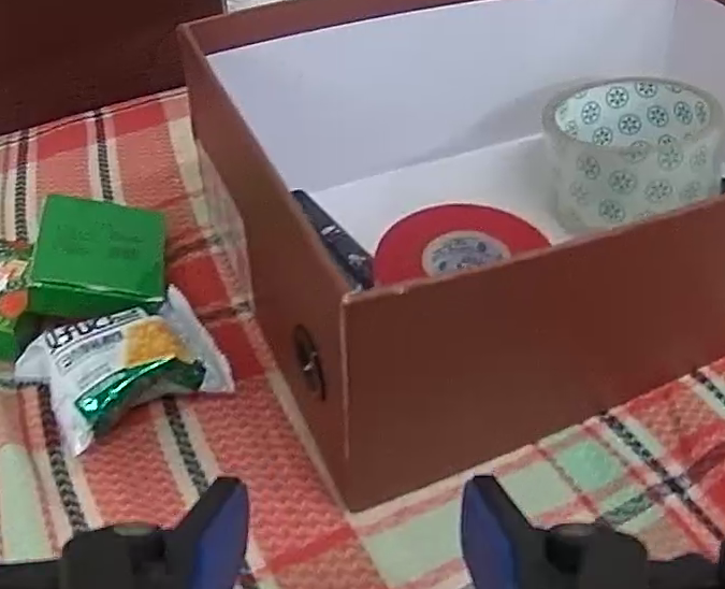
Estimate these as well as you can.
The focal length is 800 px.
Work out how far the brown box at (585, 343) is from the camera's viewpoint. [millimeters] Digits only.

256

Does the camera see pixel (186, 493) at a greater distance than pixel (395, 43)?

no

is pixel (168, 27) closer than 900 mm to the camera

yes

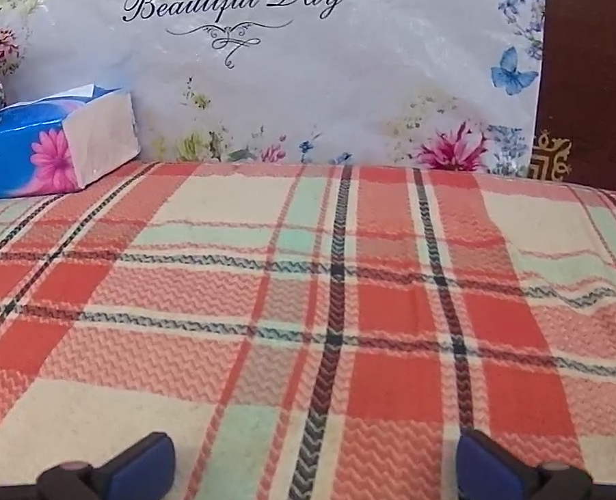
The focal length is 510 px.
Work out how far the bedspread at (260, 303) is from the camera's viewpoint. [millimeters] Digits only.

216

Does the camera see pixel (28, 430) at a greater distance than the blue tissue pack at (44, 149)?

no

is pixel (286, 428) closer than 200 mm to the camera

yes

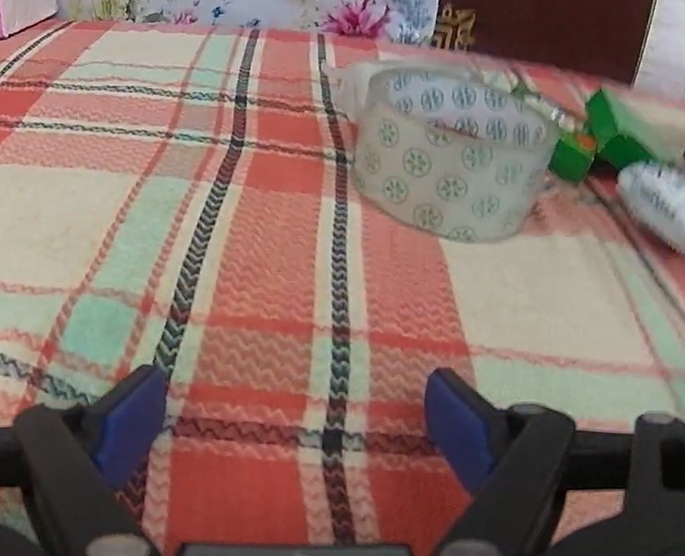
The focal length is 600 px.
Work out how far pixel (115, 115) is from the camera's viewpoint. [millimeters] Digits only.

278

Does the camera see pixel (450, 434) at a greater distance than pixel (602, 417)?

no

is pixel (652, 98) closer than 300 mm to the camera

no

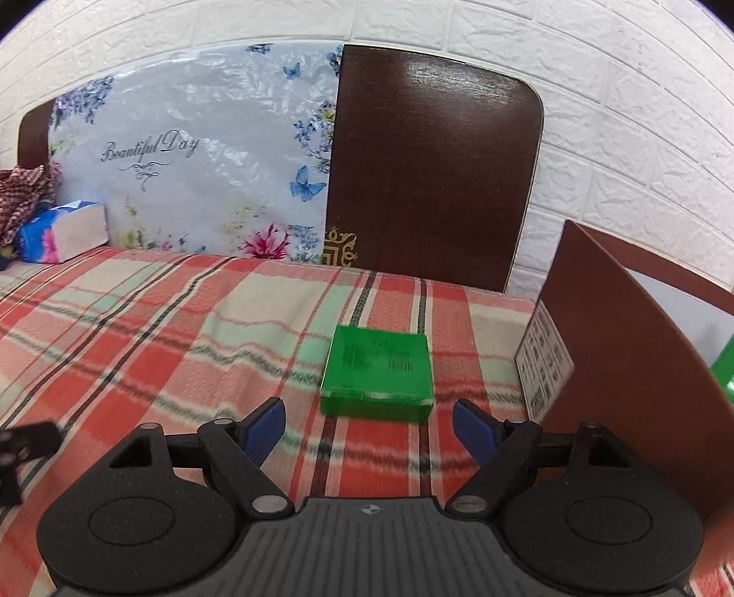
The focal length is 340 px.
Work out how far the flat green box at (379, 373) is from the camera's viewpoint. [millimeters] Digits only.

183

Does the camera see the dark headboard at (431, 166) at a greater distance than the white label at (544, 361)?

yes

is the plaid bedspread at (161, 331) closer than 100 mm to the camera

no

